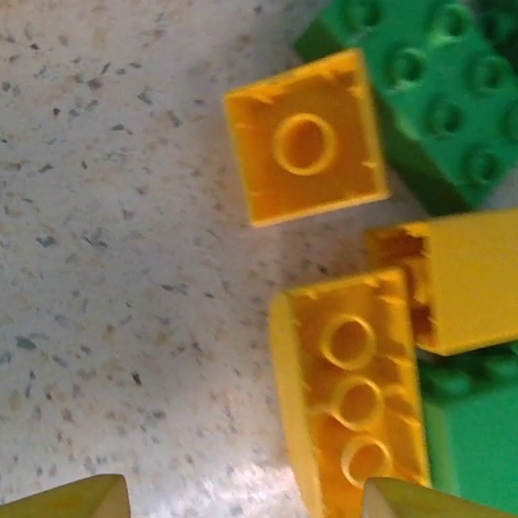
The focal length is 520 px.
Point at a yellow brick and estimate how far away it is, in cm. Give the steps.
Pixel: (303, 124)
Opposite edges: (291, 71), (323, 211)
Span in the image = sqrt((323 - 291)**2 + (211 - 71)**2) = 144 px
True span ~ 3.1 cm
Depth = focal length * true span / span in the image = 520 * 3.1 / 144 = 11.2 cm
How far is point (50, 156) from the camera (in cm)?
12.7
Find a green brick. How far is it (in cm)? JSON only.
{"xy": [490, 414], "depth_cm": 12.7}
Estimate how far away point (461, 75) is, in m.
0.128
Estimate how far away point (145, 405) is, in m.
0.138
